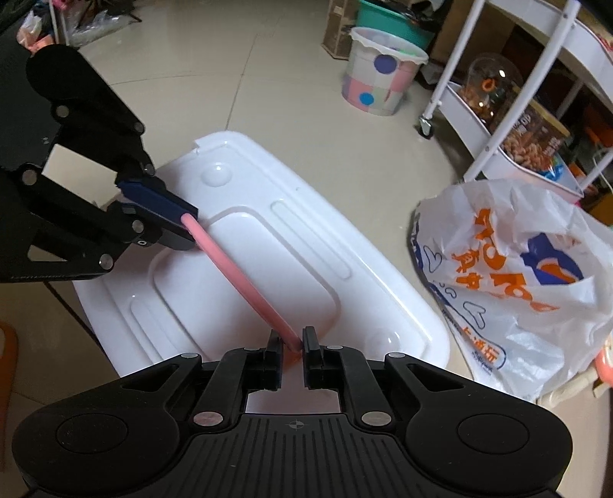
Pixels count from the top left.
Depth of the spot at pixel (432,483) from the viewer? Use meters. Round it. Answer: The spot at pixel (432,483) sits about 0.04 meters away.
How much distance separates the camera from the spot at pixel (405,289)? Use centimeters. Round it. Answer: I'd say 20 centimeters.
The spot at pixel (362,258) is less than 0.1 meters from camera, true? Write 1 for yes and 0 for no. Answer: 0
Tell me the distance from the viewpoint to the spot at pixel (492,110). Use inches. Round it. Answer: About 15 inches from the camera.
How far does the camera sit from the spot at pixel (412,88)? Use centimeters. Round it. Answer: Roughly 72 centimeters from the viewpoint.
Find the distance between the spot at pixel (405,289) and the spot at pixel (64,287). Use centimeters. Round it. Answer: Somewhere around 42 centimeters.
